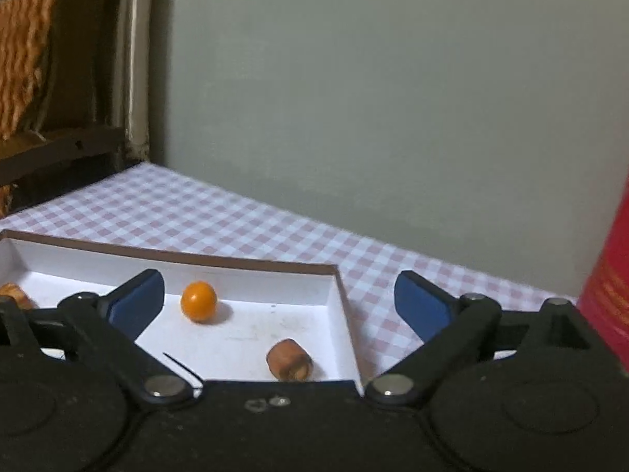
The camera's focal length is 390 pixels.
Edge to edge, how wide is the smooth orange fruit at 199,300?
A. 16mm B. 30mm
B
